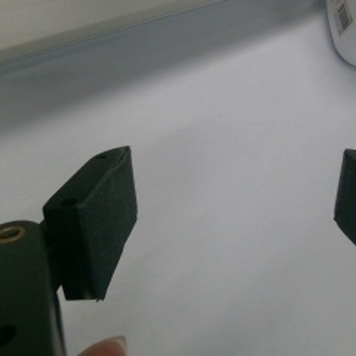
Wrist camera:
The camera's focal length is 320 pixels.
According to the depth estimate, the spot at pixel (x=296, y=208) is 209 mm from the camera.
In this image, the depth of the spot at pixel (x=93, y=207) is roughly 78 mm.
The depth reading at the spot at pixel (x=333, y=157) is 232 mm.
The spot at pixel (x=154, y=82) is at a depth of 224 mm.
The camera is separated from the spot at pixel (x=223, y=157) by 212 mm.
